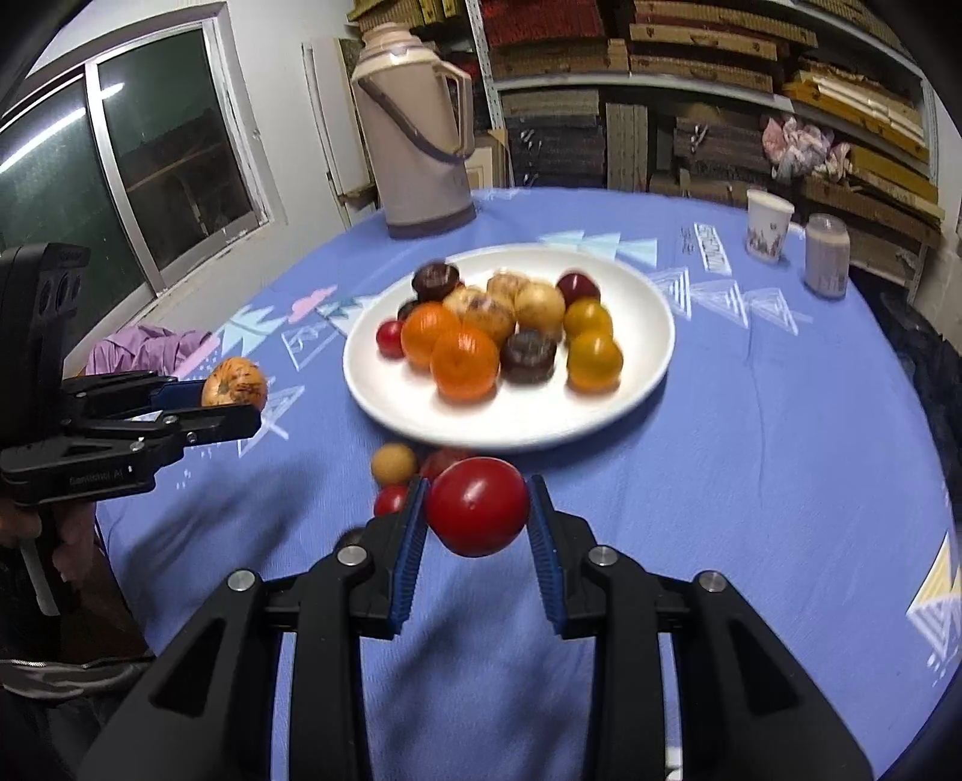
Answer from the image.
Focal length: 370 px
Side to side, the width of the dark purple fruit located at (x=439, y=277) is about 0.042 m.
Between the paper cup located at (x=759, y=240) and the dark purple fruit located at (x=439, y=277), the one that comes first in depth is the dark purple fruit.
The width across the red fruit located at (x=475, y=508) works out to 0.032 m.
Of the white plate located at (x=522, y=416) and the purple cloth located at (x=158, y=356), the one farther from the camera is the purple cloth.
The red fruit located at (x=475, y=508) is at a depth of 0.103 m.
